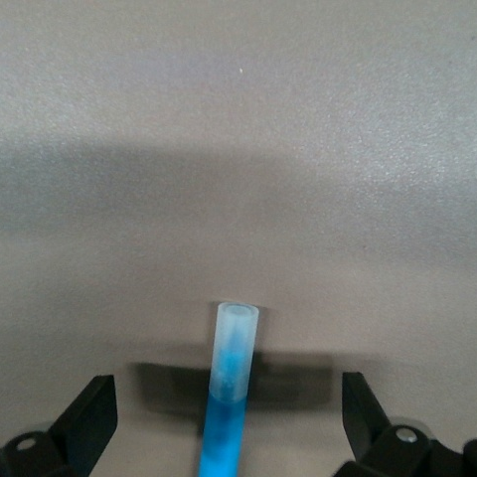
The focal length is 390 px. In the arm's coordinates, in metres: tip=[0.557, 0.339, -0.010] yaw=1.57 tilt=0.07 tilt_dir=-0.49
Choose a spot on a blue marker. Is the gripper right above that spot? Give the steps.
Blue marker: at (228, 382)
Going straight down, the gripper lands at: (229, 380)
Offset right in the image ≈ 0.001 m
Offset up in the image ≈ 0.009 m
Image right, in the arm's axes = (cos(yaw), sin(yaw)) = (cos(1.57), sin(1.57)) = (0.001, 1.000)
Image up, in the arm's axes = (-sin(yaw), cos(yaw)) = (-1.000, 0.001)
Move = offset right × image right + offset up × image up = 0.001 × (0.001, 1.000) + 0.009 × (-1.000, 0.001) = (-0.009, 0.001) m
Target = tip + move = (0.557, 0.339) + (-0.009, 0.001) = (0.548, 0.340) m
Length of the move = √((-0.009)² + 0.001²) = 0.009 m
Lined up (within 0.02 m)? 0.009 < 0.02, so yes
